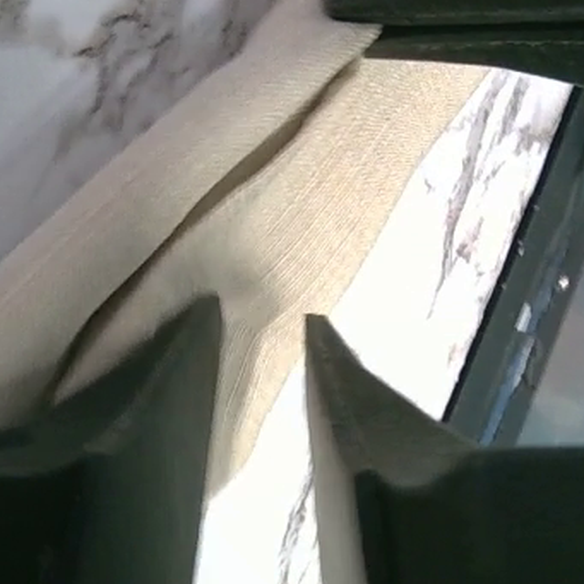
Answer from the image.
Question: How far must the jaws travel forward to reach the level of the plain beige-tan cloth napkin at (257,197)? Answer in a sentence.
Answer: Along where the gripper points, the separation between its tips and the plain beige-tan cloth napkin is 2.2 centimeters.

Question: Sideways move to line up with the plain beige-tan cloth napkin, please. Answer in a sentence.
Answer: To be in line with the plain beige-tan cloth napkin, the fingertips should slide 0.2 centimeters to the right.

